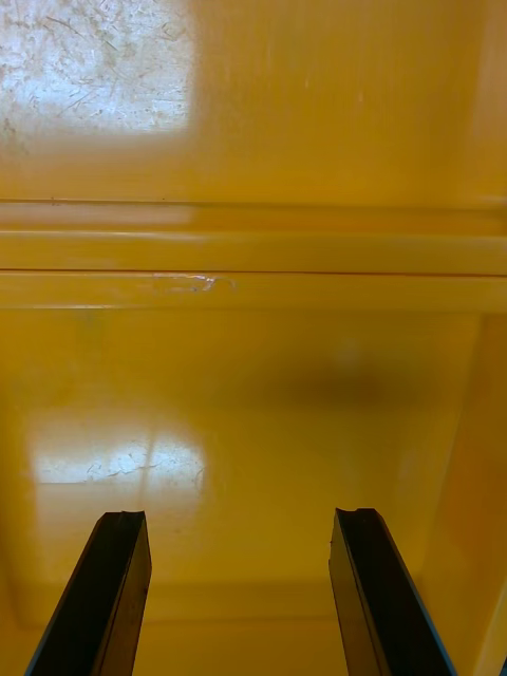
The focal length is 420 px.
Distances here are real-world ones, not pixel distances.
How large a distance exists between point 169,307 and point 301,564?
0.23 metres

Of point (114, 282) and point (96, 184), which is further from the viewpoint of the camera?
point (96, 184)

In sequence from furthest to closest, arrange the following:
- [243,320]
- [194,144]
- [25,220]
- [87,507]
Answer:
[87,507] > [243,320] > [194,144] > [25,220]

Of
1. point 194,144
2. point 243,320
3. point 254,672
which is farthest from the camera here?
point 254,672

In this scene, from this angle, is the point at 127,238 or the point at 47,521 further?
the point at 47,521

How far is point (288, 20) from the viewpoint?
18.2 centimetres

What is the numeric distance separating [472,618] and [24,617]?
1.012ft

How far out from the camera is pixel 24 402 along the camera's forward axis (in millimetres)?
242

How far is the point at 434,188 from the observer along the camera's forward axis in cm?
21.0

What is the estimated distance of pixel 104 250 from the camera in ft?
0.50

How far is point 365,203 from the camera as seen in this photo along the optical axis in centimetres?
21.1

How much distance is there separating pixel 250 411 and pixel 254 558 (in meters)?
0.12

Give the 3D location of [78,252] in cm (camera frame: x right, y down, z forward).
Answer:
(-6.1, -2.8, 15.2)

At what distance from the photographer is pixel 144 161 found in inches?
7.85

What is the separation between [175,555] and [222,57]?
0.30 meters

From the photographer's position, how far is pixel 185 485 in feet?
0.88

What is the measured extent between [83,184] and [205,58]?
81mm

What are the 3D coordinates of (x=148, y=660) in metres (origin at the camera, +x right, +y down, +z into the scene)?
(-0.069, 0.241, 0.297)

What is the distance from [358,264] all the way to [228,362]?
0.11 metres

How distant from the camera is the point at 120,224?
0.16m

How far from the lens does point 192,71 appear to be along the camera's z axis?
0.614 feet

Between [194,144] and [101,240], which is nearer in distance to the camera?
[101,240]

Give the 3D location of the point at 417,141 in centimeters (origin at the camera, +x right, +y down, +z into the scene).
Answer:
(8.5, -9.1, 20.1)
